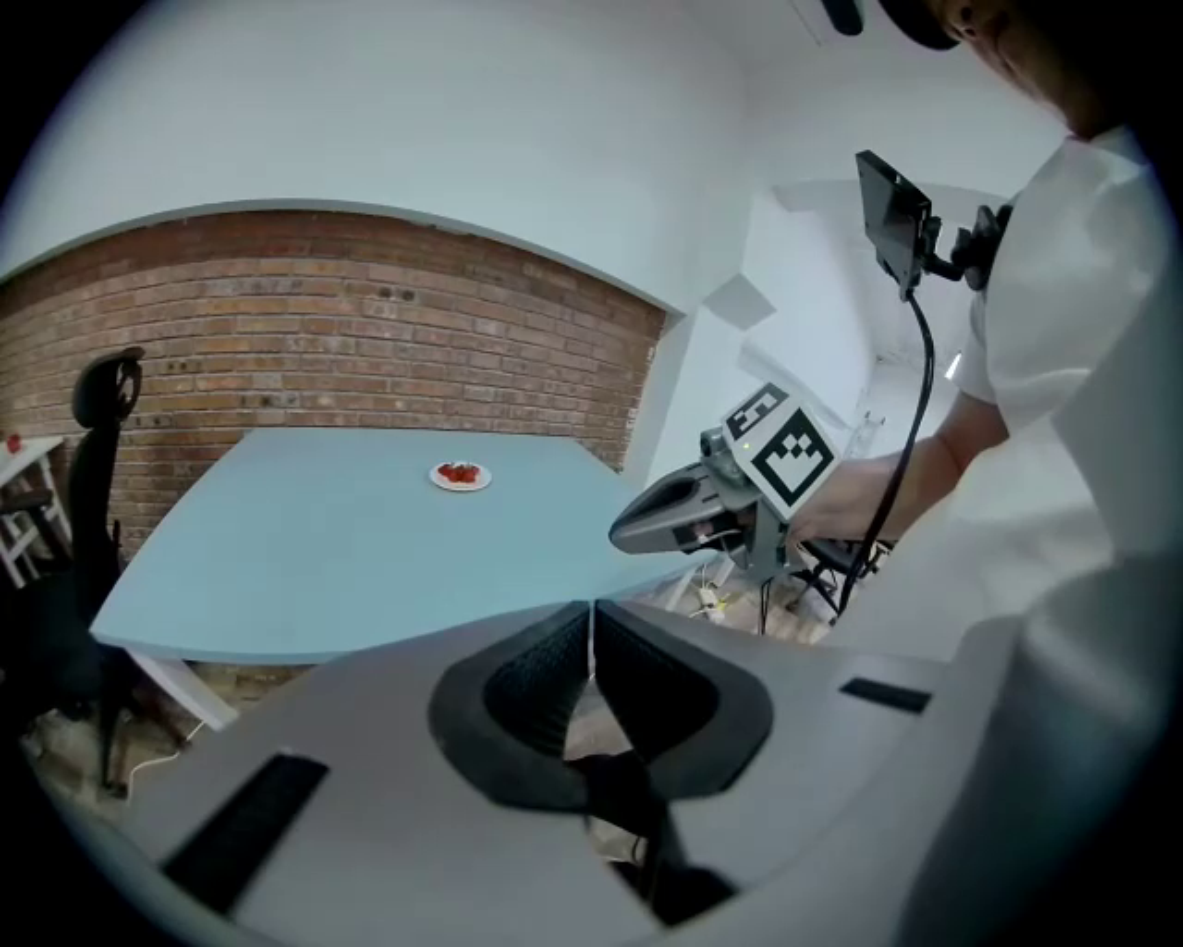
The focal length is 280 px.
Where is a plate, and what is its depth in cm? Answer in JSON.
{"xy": [437, 478], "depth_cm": 60.7}
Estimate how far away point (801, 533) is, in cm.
21.1
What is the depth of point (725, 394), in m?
1.32
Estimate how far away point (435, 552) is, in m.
0.42
